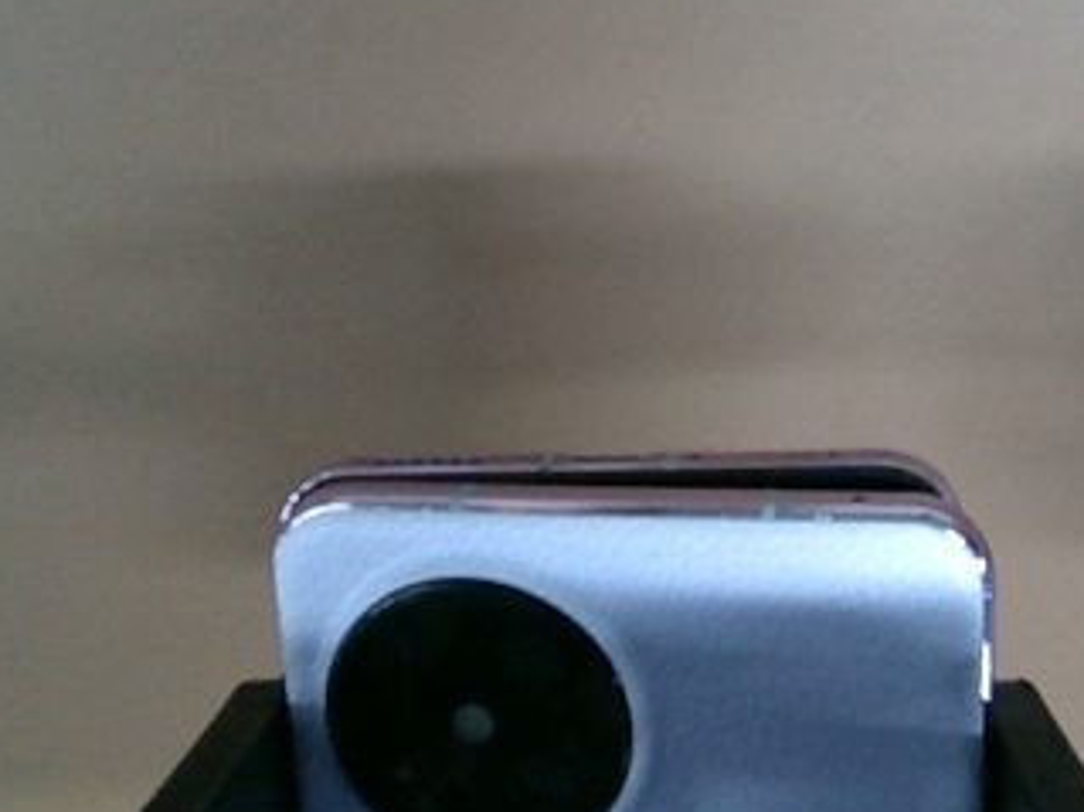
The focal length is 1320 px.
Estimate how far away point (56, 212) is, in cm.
26.6
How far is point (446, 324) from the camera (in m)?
0.278
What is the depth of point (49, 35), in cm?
25.3
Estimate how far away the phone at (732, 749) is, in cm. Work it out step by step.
Actual size ≈ 6.9 cm
Edge pixels: (297, 749), (980, 749)
Size in pixels = 980 - 297 = 683 px
Depth = focal length × actual size / size in pixels = 1320 × 6.9 / 683 = 13.3 cm
